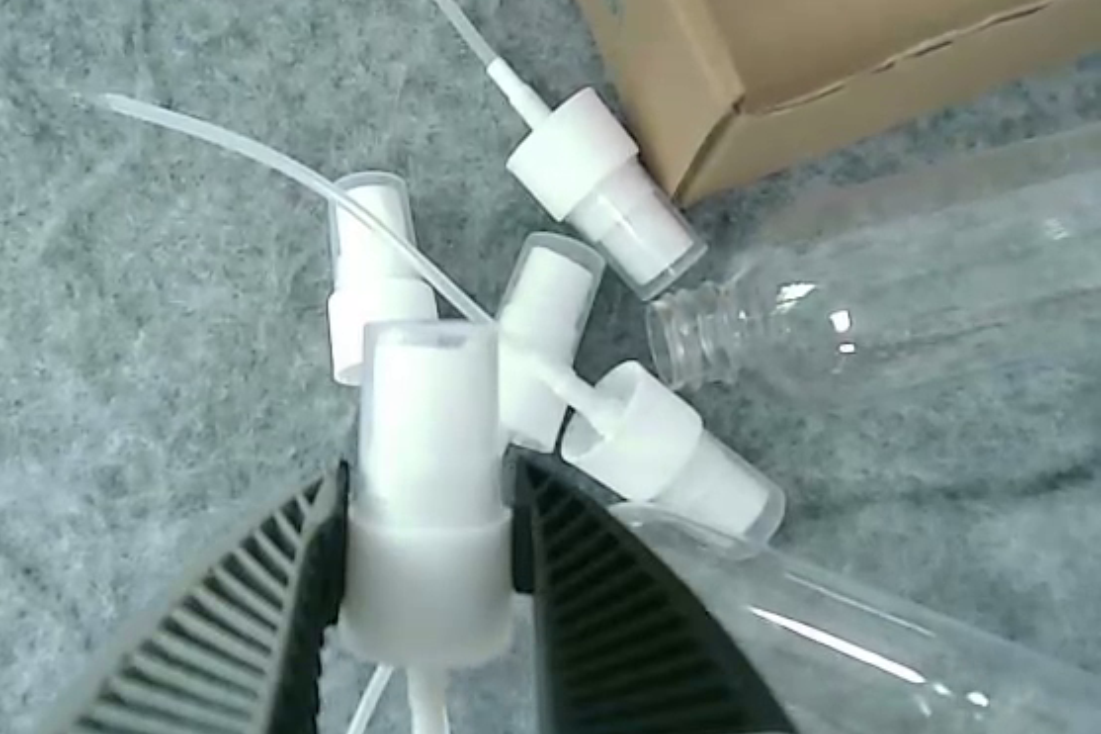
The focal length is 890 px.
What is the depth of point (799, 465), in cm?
17.4
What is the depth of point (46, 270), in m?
0.188
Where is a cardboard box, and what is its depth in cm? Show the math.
Pixel: (785, 16)
Edges: (603, 59), (1074, 59)
Apparent span = 1074 - 603 = 471 px
True span: about 9.3 cm
Distance from the camera = focal length * true span / apparent span = 890 * 9.3 / 471 = 17.6 cm
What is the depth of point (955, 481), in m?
0.172
